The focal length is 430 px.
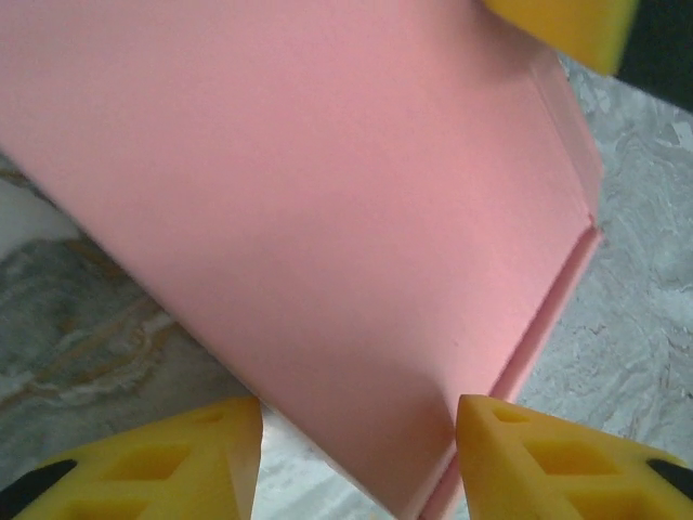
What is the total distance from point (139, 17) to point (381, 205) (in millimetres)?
52

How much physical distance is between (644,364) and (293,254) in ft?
0.832

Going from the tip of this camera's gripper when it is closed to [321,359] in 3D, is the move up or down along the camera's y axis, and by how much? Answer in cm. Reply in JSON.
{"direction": "up", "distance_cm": 1.7}

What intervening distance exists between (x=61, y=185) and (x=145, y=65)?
0.022 metres

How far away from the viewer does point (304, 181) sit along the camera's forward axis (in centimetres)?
7.8

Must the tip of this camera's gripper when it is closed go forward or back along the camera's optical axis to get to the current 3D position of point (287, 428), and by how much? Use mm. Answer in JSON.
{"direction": "forward", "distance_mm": 25}

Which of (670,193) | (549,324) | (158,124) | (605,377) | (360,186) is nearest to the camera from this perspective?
(158,124)

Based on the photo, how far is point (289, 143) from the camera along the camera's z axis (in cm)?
7.6

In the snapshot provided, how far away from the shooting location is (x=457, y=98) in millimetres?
101

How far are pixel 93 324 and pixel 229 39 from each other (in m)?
0.066

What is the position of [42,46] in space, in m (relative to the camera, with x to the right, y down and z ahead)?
(-0.042, -0.029, 0.057)

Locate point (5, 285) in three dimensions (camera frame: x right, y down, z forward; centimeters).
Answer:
(-6.9, 0.5, 8.4)

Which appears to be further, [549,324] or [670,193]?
[670,193]

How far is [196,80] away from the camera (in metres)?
0.068

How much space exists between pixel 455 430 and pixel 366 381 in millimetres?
29

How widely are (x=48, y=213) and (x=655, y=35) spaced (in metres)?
0.121

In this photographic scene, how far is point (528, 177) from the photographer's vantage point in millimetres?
115

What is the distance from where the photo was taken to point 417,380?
0.092 m

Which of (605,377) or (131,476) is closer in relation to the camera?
(131,476)

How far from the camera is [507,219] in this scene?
109 mm

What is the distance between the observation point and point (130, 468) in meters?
0.068

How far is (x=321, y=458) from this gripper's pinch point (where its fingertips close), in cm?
4.0

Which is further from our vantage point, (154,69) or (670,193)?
(670,193)

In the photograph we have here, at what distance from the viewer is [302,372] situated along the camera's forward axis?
77 mm

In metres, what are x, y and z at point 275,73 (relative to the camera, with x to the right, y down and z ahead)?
(-0.013, -0.033, 0.075)

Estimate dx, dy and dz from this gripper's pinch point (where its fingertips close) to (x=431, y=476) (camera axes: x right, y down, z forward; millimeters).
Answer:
(16, 13, 1)

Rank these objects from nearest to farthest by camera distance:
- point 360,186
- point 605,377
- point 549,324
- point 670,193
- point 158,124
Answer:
point 158,124 → point 360,186 → point 549,324 → point 605,377 → point 670,193
